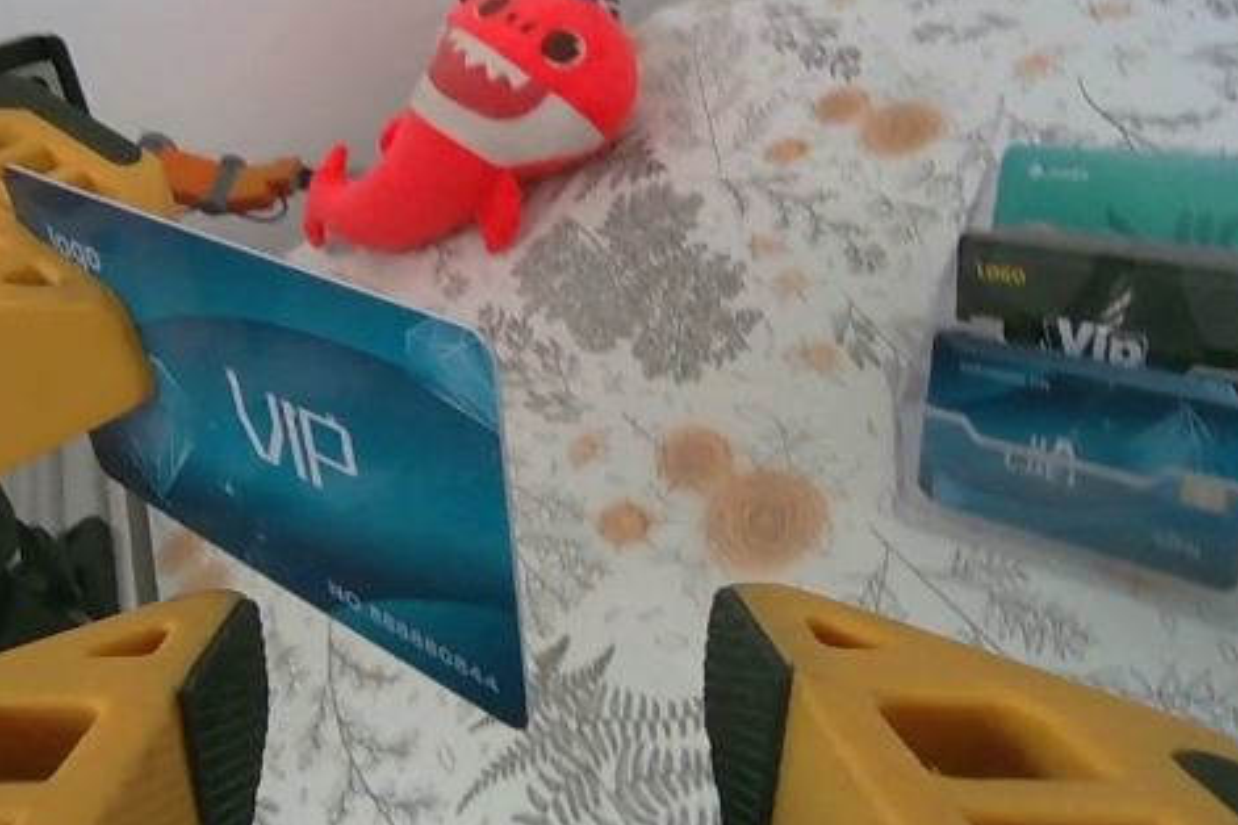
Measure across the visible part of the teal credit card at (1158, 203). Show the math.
True size ~ 2.8 cm
Endpoints: (1154, 239), (1164, 153)
Size in the image = sqrt((1164 - 1154)**2 + (239 - 153)**2) = 87 px
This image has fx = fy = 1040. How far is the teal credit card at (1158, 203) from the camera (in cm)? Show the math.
Depth = focal length * true size / size in the image = 1040 * 2.8 / 87 = 33.5 cm
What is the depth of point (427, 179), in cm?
58.1
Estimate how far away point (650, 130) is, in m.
0.597
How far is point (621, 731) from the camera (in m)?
0.354
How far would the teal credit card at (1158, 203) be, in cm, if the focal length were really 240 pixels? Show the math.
Depth = focal length * true size / size in the image = 240 * 2.8 / 87 = 7.7 cm
